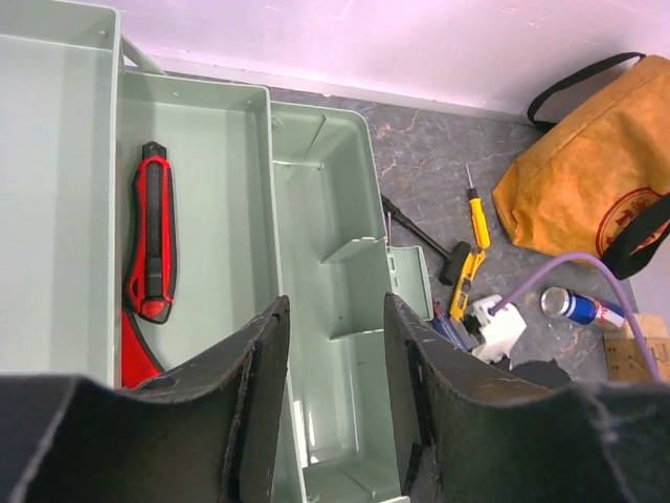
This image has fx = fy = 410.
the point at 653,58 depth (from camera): 56.0 cm
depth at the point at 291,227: 54.4 cm
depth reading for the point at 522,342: 64.0 cm
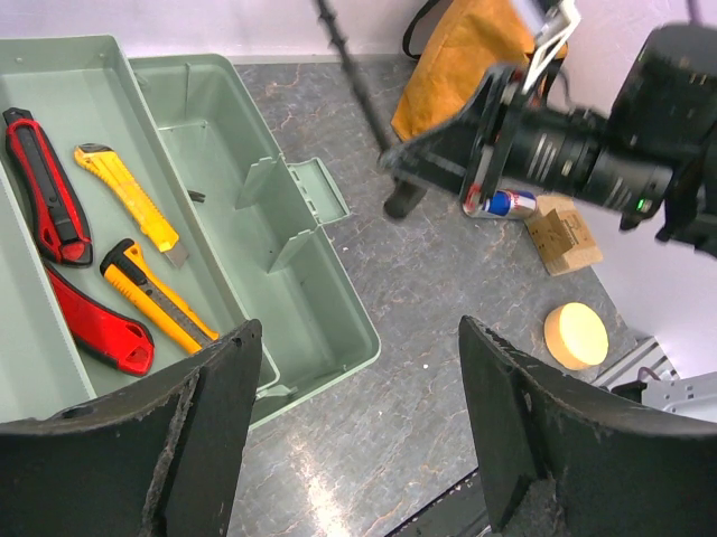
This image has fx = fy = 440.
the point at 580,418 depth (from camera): 6.6 cm
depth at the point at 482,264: 74.3 cm
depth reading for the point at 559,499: 7.2 cm
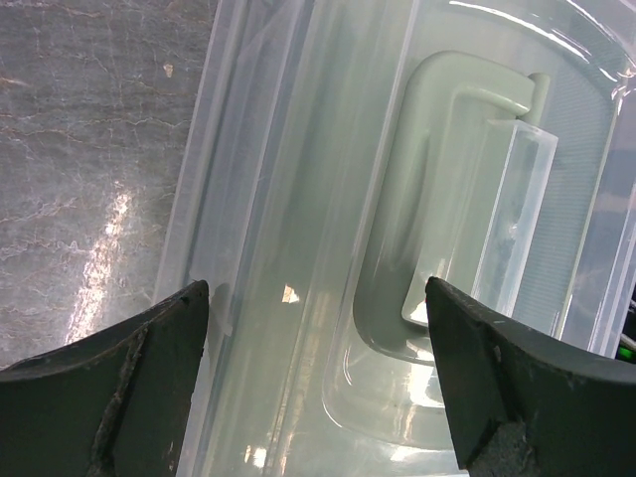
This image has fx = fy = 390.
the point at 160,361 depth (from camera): 10.3 cm
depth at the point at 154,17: 27.7 cm
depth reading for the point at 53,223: 27.1 cm
